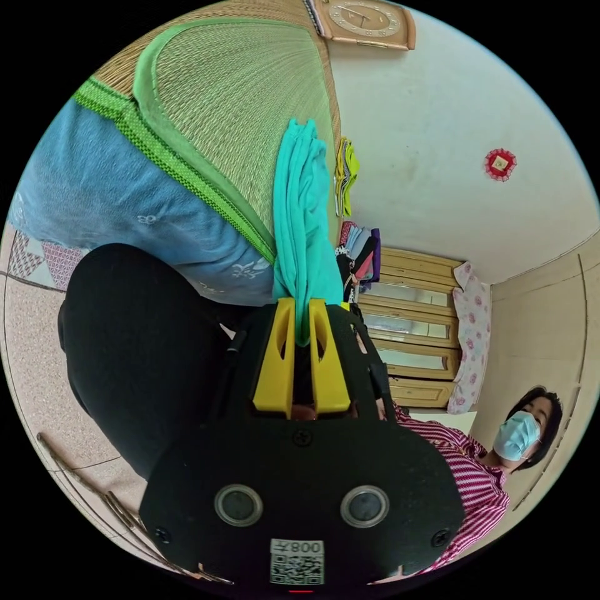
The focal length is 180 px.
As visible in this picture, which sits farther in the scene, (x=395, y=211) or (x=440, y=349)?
(x=440, y=349)

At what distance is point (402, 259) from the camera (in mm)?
1719

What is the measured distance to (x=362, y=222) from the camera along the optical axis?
58.00 inches

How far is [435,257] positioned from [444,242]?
280 millimetres

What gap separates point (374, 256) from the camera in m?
1.445

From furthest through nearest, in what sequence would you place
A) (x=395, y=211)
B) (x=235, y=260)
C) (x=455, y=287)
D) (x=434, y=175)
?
1. (x=455, y=287)
2. (x=395, y=211)
3. (x=434, y=175)
4. (x=235, y=260)

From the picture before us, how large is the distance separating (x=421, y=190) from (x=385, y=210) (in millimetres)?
363

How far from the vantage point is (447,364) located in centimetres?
144.1

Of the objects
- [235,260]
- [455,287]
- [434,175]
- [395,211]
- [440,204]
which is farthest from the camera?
[455,287]

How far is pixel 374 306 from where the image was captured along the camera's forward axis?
172.7 centimetres

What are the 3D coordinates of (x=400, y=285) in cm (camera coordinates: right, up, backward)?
(103.7, 21.4, -168.5)

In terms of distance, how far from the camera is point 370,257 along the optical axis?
1.436 metres

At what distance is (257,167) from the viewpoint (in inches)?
5.42

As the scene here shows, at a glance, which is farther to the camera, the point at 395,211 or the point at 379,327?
the point at 379,327

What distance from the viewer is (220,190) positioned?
9.8 centimetres

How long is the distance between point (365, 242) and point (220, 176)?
145.9 centimetres

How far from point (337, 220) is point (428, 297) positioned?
1388mm

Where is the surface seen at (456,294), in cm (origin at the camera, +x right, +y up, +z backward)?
(169.4, 12.7, -149.4)

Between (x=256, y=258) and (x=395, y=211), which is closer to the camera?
(x=256, y=258)

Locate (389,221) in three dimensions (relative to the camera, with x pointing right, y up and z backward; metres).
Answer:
(0.780, 0.760, -1.374)

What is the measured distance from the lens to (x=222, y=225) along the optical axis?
13.0 centimetres

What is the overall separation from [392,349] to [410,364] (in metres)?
0.260

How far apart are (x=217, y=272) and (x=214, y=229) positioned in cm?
8.4
